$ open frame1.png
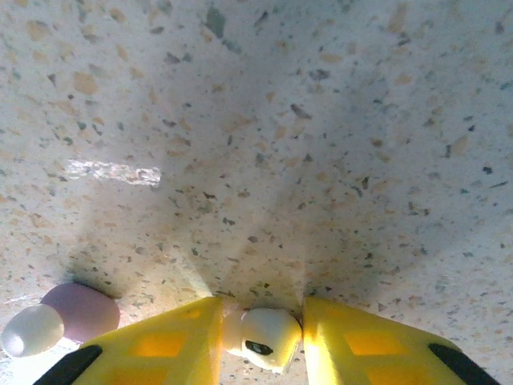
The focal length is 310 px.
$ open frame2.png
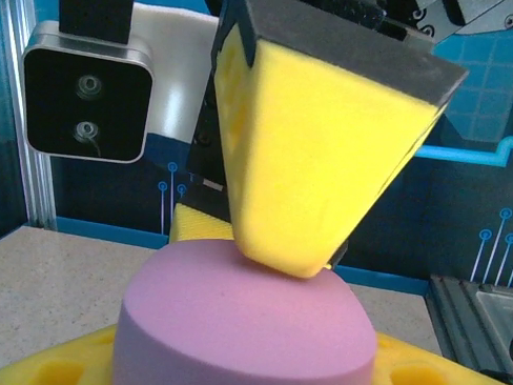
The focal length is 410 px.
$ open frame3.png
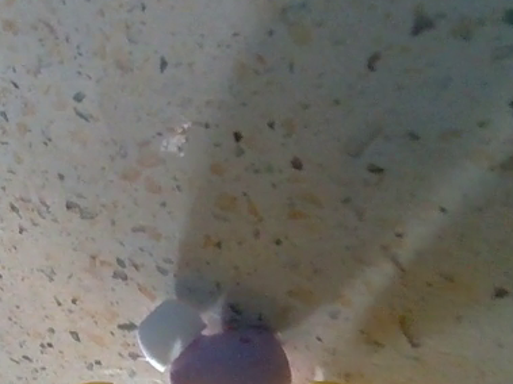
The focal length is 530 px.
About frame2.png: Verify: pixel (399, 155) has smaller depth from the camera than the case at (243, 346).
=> No.
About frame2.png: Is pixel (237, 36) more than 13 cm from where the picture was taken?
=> No.
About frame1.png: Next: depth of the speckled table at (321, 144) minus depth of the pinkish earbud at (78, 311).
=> That's about -2.1 cm.
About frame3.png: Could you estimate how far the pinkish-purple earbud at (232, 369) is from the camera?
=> Estimated at 8.1 cm.
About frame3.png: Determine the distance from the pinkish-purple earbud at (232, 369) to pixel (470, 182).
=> About 4.4 cm.
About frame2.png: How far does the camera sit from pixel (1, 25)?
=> Roughly 64.7 cm.
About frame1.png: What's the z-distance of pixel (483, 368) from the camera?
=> Looks like 10.4 cm.
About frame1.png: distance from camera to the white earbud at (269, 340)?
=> 8.4 cm or so.
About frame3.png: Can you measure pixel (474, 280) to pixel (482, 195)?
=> Straight line: 1.3 cm.
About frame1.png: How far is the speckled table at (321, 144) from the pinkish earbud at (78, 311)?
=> Around 7.6 cm, point to point.
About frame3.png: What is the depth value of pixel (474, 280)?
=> The depth is 7.0 cm.
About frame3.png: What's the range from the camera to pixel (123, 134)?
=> 7.7 cm.
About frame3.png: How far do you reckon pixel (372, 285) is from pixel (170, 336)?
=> Roughly 3.4 cm in a straight line.
